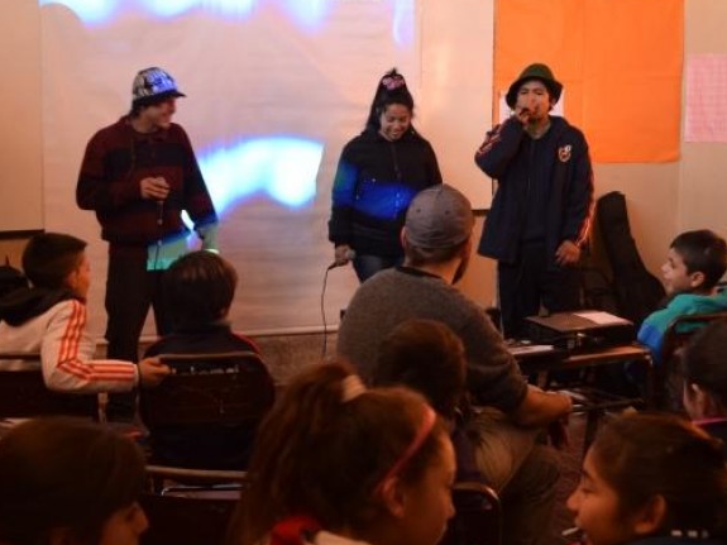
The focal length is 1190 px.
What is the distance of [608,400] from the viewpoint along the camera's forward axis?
403cm

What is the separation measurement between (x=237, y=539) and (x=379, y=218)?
4059 mm

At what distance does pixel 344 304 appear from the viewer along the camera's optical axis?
673 cm

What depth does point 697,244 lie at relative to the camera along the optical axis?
3.81 metres

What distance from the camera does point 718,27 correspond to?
23.2 feet

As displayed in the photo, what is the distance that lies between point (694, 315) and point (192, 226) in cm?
273

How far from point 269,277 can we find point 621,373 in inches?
111

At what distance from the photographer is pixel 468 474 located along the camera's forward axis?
2.63 metres

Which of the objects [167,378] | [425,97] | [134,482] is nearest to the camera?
[134,482]

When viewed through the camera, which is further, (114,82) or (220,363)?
(114,82)

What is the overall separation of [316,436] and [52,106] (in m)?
4.86

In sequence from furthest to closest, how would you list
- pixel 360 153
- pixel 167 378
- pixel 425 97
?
pixel 425 97 > pixel 360 153 > pixel 167 378

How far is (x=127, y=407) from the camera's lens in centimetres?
530

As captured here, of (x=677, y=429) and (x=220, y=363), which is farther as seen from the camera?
(x=220, y=363)

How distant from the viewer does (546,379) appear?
371 centimetres

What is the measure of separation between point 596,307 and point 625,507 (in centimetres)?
543

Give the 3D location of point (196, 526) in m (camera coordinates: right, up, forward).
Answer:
(-0.32, -0.48, 2.35)

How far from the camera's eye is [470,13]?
6825mm

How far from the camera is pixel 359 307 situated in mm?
3056

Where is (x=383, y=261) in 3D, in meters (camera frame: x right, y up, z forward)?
(0.10, 0.06, 5.78)

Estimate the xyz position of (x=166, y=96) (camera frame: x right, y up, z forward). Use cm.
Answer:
(-83, 74, 507)

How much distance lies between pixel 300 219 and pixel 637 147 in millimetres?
2237

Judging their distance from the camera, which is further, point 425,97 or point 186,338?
point 425,97
